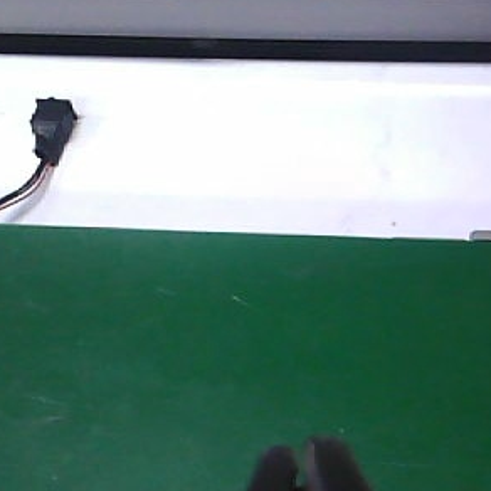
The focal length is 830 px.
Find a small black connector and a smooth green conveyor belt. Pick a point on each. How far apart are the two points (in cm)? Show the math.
Small black connector: pixel (56, 116), depth ~ 46.9 cm
Smooth green conveyor belt: pixel (19, 404), depth ~ 31.7 cm
Gap in the image plane ~ 14.3 cm
Depth gap = 46.9 - 31.7 = 15.2 cm
Distance = sqrt(gap in the image plane**2 + depth gap**2) = sqrt(14.3**2 + 15.2**2) = 20.9 cm
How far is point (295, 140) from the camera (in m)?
0.463
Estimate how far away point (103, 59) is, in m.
0.509
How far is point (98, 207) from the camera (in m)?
0.448
